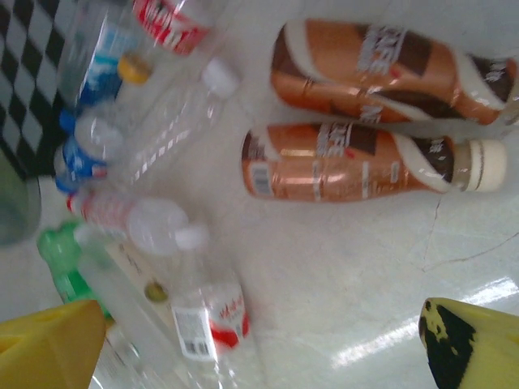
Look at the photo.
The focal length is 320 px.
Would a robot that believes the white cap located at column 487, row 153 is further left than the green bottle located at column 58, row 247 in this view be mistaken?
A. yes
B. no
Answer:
A
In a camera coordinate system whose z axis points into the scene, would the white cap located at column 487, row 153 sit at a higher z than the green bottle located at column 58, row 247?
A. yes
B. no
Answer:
B
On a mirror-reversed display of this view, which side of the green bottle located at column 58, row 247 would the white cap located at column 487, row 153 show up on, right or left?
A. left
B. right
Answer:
A
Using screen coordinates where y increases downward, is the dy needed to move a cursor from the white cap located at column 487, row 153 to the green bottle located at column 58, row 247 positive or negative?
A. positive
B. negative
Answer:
A
